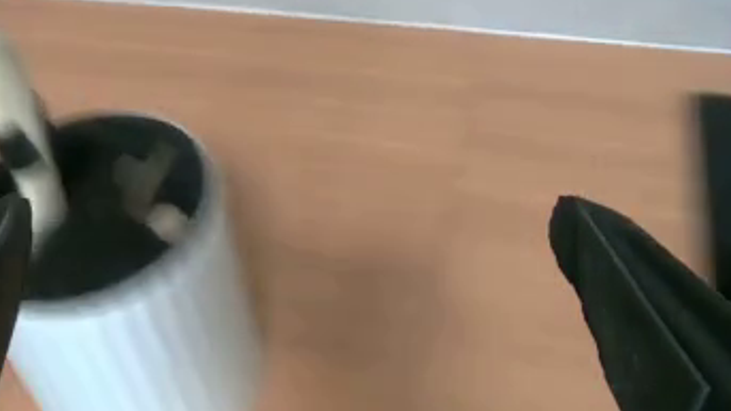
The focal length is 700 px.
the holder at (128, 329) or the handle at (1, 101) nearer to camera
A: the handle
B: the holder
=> A
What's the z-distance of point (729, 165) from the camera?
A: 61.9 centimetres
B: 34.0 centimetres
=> A
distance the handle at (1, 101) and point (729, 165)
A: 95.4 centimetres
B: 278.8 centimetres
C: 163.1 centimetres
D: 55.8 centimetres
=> D
